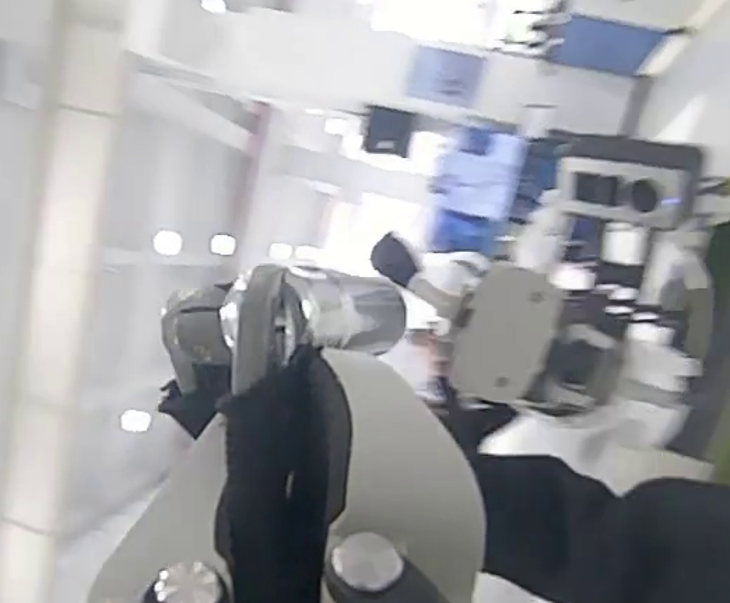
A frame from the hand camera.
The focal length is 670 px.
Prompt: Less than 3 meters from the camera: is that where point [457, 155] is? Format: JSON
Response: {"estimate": false}

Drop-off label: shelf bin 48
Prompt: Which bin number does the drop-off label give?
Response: Bin 48

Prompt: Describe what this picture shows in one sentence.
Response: A blurry, tilted view from a robot's wrist shows a grey and black gripper with metallic parts in front, with white and grey robotic-looking equipment and a bright indoor space behind it.

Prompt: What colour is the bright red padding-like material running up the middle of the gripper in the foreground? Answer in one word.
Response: Black

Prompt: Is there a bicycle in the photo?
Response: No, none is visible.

